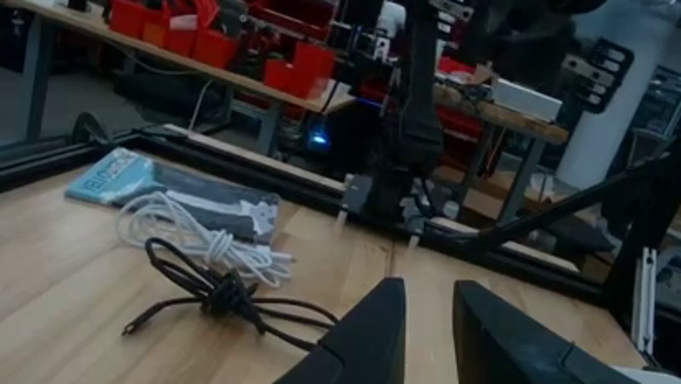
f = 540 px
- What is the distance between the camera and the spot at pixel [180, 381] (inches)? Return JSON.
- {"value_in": 14.4}
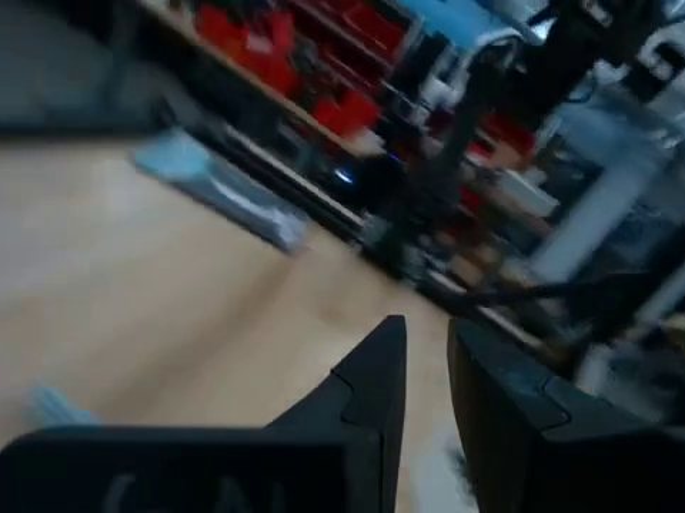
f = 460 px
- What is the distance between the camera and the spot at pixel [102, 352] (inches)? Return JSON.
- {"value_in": 12.4}
